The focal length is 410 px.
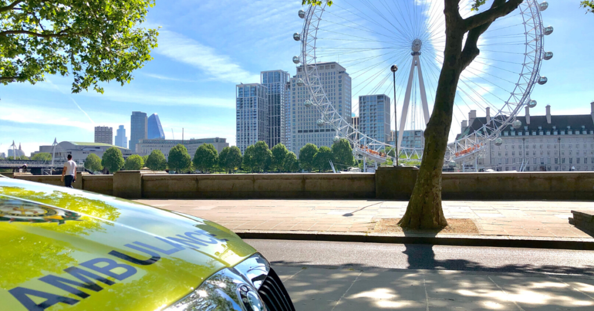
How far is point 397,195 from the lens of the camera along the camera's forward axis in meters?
15.1

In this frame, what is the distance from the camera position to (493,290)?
15.2ft

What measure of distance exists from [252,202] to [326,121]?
74.4 feet

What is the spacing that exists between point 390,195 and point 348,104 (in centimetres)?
4089

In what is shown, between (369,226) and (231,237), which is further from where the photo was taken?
(369,226)

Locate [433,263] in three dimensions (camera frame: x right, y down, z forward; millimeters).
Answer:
(2113, 1669, 6348)

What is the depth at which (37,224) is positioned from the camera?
1.36 metres

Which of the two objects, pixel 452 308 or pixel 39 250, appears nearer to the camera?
pixel 39 250

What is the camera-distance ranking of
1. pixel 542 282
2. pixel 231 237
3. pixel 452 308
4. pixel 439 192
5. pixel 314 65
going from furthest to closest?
pixel 314 65
pixel 439 192
pixel 542 282
pixel 452 308
pixel 231 237

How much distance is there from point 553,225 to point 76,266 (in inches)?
394

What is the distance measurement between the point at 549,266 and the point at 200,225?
601cm

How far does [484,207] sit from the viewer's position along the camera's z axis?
40.9ft

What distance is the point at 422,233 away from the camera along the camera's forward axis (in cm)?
840

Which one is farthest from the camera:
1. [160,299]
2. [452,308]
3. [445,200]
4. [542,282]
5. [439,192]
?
[445,200]

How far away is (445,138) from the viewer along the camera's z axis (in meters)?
9.00

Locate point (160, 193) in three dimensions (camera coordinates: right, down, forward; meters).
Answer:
(-5.78, 1.60, 17.44)

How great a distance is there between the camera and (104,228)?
1.53 m

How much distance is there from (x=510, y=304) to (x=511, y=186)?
11957 millimetres

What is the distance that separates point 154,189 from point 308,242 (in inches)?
441

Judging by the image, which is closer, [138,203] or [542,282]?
[138,203]

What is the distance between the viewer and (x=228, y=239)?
6.33 ft

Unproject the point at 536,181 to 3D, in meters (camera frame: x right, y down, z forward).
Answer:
(8.54, 0.93, 14.61)

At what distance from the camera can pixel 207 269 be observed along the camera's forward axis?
1.43m
